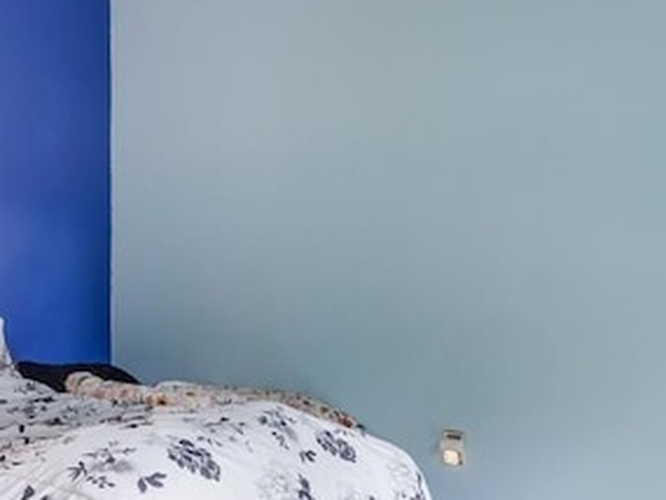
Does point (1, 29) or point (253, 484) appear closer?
point (253, 484)

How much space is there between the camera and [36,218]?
3.66m

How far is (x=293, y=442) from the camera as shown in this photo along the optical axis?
212 centimetres

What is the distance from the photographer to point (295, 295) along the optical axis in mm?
3588

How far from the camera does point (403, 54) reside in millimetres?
3308

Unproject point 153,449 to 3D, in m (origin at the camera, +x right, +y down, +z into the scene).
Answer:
(-0.37, 0.41, 1.78)

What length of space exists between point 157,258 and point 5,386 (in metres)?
1.23

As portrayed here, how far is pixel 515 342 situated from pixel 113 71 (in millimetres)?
2201

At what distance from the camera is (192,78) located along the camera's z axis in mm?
3806

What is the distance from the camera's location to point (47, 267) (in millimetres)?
3728

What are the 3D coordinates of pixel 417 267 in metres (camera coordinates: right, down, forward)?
(0.31, 0.07, 3.31)

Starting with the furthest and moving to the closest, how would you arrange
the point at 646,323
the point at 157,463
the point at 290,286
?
the point at 290,286 → the point at 646,323 → the point at 157,463

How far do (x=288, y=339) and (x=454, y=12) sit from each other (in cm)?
143

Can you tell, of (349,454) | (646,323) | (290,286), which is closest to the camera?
(349,454)

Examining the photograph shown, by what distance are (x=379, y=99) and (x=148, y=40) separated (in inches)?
47.7

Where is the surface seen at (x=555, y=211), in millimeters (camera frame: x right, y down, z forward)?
(749, -130, 3062)

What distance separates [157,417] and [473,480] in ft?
5.05

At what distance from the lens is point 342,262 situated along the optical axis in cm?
347

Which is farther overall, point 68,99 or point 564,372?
point 68,99

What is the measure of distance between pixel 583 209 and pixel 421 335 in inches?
29.3

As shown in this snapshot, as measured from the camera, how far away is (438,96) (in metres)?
3.25

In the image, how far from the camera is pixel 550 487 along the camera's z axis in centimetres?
311

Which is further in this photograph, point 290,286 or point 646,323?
point 290,286
